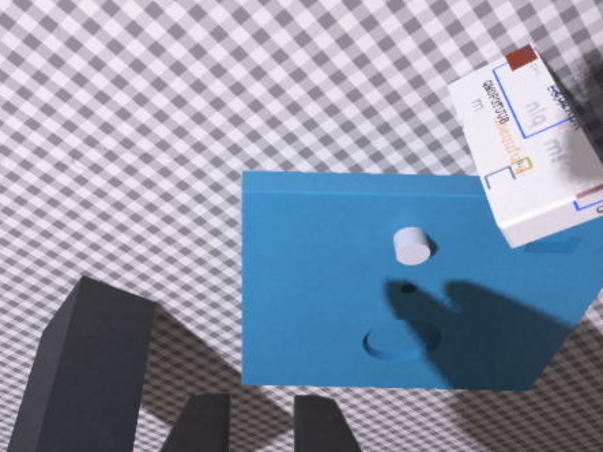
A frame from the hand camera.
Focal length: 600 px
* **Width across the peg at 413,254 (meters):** 0.01
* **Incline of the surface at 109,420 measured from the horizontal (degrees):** 90
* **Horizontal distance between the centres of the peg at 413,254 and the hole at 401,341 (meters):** 0.07
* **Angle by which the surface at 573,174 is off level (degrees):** 90
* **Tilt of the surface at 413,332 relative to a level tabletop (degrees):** 0
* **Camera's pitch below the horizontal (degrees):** 43
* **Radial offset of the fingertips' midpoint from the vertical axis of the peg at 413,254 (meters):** 0.07
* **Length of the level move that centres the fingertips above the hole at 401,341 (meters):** 0.13
